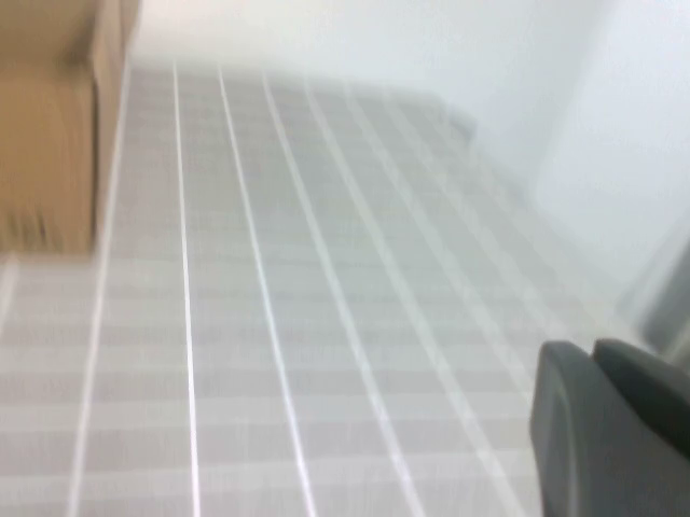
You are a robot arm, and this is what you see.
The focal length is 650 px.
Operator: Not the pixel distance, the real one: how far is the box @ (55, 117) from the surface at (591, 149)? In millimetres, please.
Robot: 532 mm
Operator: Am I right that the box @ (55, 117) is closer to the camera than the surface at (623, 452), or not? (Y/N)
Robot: N
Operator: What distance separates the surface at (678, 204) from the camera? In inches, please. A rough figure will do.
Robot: 23 in
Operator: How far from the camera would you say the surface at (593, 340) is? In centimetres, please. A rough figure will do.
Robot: 43 cm
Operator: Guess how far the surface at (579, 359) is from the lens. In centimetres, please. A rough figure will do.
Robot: 10 cm
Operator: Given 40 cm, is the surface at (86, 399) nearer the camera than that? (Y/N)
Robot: Y
